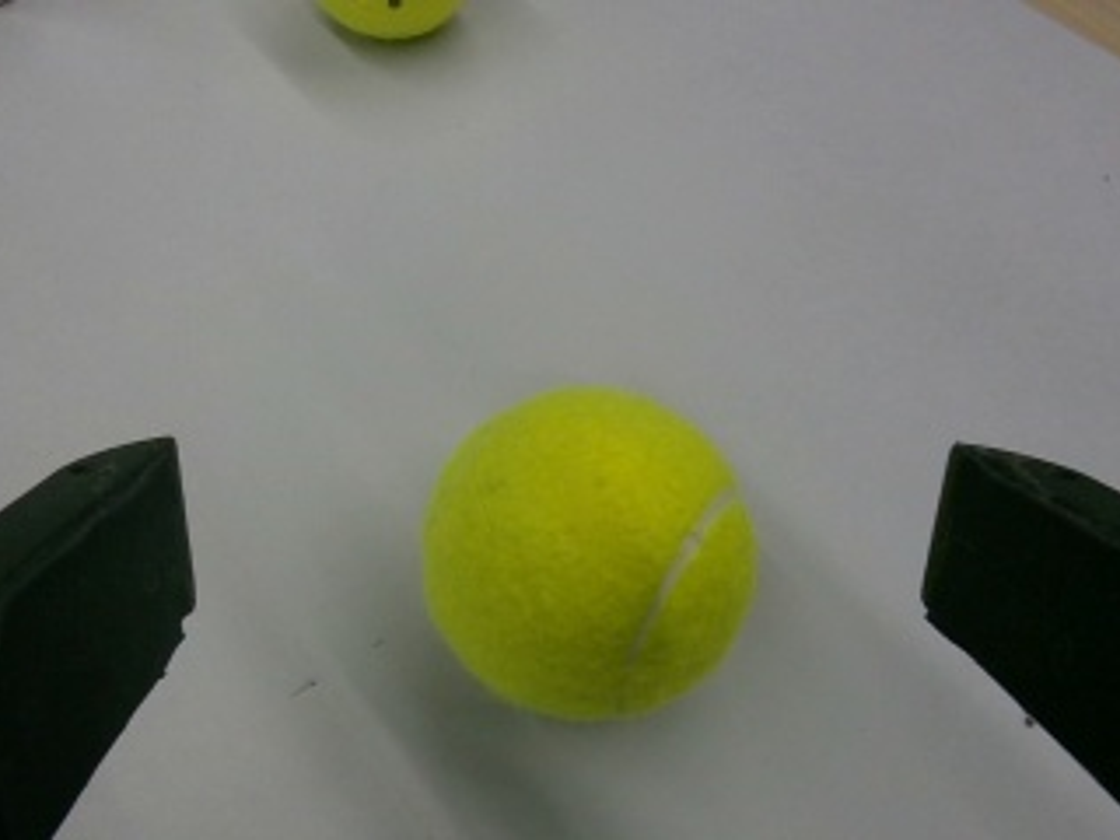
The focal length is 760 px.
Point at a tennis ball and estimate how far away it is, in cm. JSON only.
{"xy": [589, 544], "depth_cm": 12.5}
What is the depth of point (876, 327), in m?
0.23
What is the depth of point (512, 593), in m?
0.13
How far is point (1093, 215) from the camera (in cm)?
25.9
